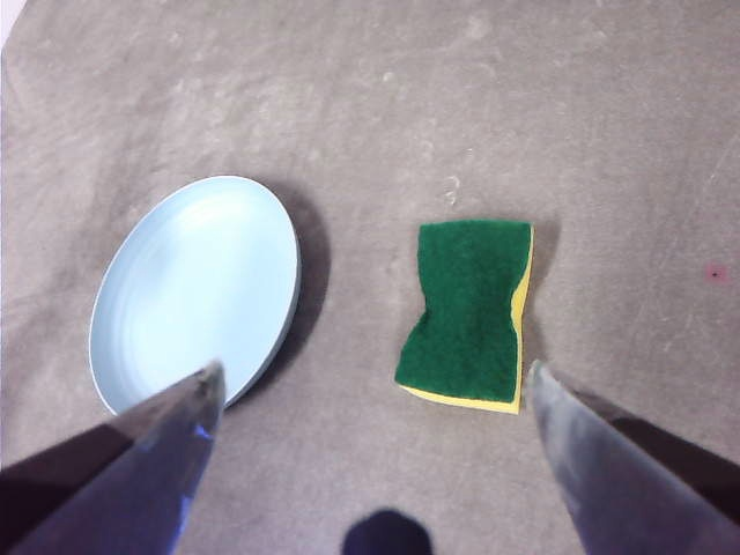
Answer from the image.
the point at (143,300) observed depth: 44.1 centimeters
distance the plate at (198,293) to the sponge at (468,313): 23.6 centimeters
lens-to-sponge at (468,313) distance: 27.9 centimeters
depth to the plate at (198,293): 41.7 centimeters
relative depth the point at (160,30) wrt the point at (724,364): 35.4 centimeters
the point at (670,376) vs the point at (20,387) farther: The point at (20,387)
